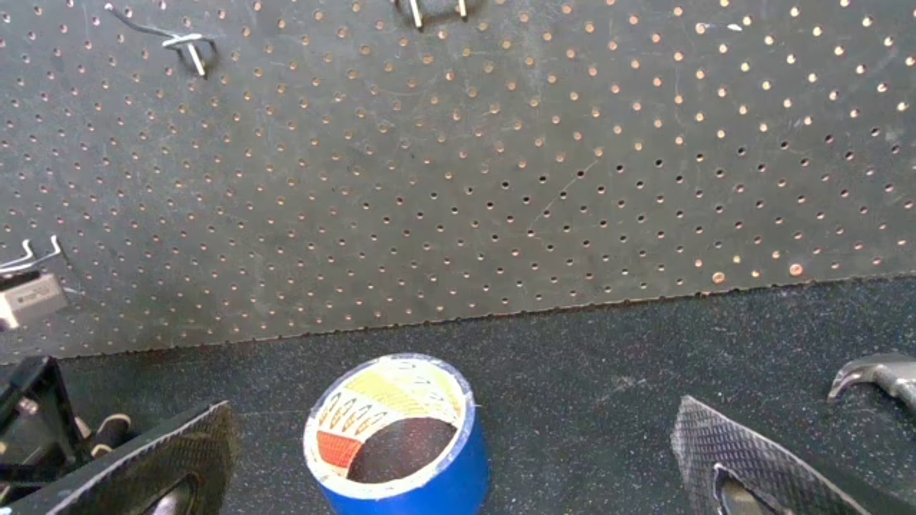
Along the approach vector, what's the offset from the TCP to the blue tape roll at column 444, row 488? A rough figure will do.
approx. 6 cm
